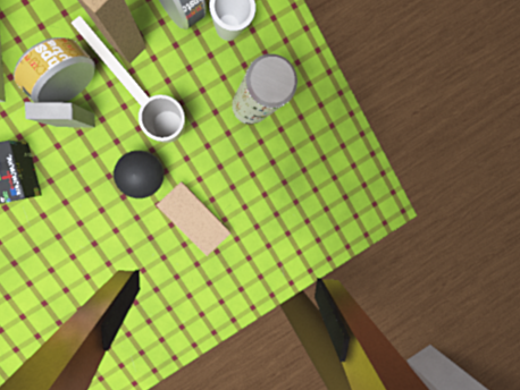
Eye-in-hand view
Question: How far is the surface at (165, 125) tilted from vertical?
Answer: 90°

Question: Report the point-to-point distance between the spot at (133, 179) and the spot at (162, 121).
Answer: 4.0 inches

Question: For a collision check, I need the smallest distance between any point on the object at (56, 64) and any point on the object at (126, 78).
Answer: 0.6 inches

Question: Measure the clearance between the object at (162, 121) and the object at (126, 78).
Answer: 0.5 inches

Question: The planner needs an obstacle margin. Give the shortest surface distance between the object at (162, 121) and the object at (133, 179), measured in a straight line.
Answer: 0.7 inches

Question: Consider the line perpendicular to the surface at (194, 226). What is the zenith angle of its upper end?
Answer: 0°

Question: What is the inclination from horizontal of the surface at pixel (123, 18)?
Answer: 90°

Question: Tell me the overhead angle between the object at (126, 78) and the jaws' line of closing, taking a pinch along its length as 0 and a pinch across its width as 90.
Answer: 48°

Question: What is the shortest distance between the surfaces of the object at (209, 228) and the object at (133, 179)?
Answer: 0.6 inches

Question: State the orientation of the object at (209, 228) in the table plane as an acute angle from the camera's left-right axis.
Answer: 47°

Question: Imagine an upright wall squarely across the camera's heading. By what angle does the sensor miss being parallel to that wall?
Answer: 77°

